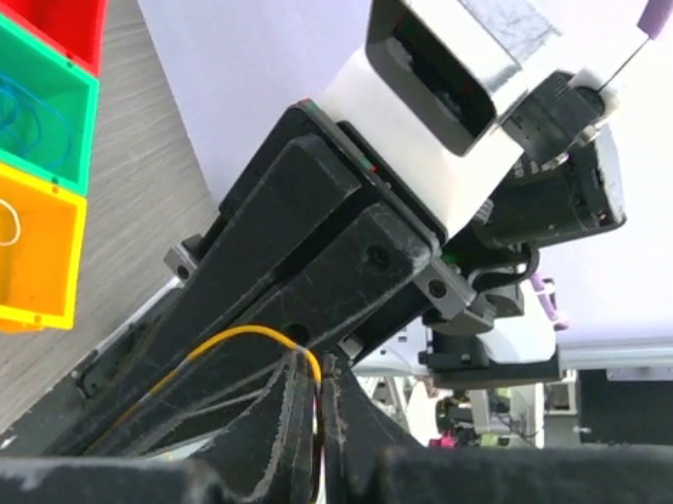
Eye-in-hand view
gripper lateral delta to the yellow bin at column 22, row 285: 267 mm to the left.
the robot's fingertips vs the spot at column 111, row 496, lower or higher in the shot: Higher.
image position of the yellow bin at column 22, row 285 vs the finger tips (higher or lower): Higher.
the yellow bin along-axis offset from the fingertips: 240 mm.
